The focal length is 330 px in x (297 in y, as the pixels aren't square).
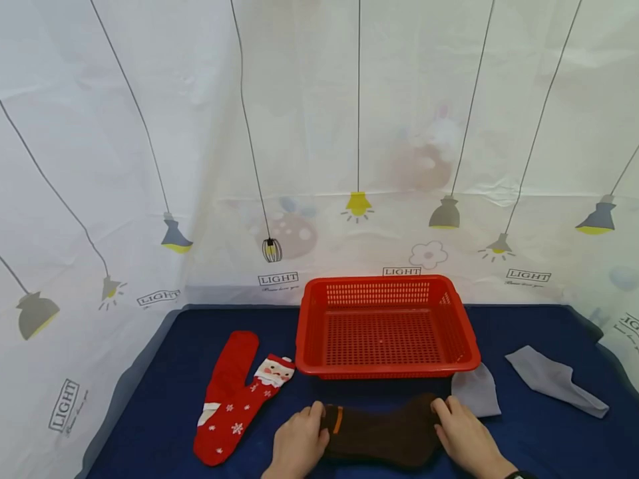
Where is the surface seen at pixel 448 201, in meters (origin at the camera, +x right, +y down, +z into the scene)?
(0.264, -0.087, 0.665)

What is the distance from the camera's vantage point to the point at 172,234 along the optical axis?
691mm

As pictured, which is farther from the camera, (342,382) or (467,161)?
(342,382)

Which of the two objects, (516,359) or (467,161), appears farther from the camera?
(516,359)

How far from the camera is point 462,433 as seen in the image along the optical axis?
0.480 m

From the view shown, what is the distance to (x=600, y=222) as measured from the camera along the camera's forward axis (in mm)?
618

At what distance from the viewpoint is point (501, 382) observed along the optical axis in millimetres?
648

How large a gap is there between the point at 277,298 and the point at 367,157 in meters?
0.443

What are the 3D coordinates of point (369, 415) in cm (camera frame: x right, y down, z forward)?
(8.9, 34.9, 59.0)

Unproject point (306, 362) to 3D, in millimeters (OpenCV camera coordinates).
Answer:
(-23, 259, 633)

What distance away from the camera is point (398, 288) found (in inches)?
31.74

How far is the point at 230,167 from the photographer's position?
2.074 ft

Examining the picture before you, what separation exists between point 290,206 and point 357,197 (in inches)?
5.35

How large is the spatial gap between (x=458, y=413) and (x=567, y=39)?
65.2cm

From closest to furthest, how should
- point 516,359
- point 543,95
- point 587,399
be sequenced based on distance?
point 543,95 → point 587,399 → point 516,359

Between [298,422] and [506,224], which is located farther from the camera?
[506,224]

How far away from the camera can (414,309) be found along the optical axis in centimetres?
80.8

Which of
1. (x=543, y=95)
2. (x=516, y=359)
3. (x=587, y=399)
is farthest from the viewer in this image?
(x=516, y=359)

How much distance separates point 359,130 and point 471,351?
495 mm

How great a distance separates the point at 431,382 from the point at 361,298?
259mm

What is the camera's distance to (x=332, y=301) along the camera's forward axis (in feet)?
2.718

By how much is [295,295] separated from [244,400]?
270 mm

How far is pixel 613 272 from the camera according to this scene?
648mm
